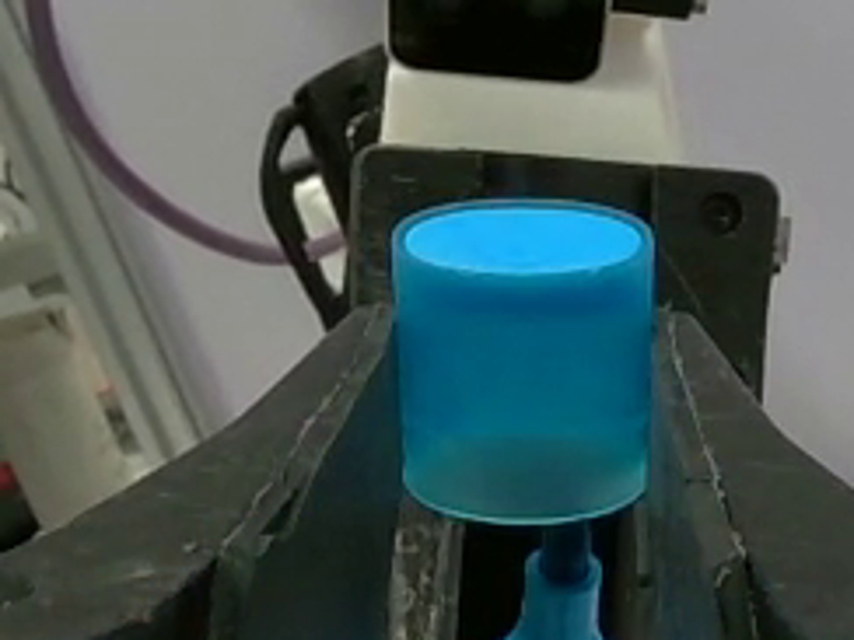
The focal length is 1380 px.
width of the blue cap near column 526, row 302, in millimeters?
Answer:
23 mm
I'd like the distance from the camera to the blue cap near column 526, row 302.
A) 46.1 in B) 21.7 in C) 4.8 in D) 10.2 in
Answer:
C
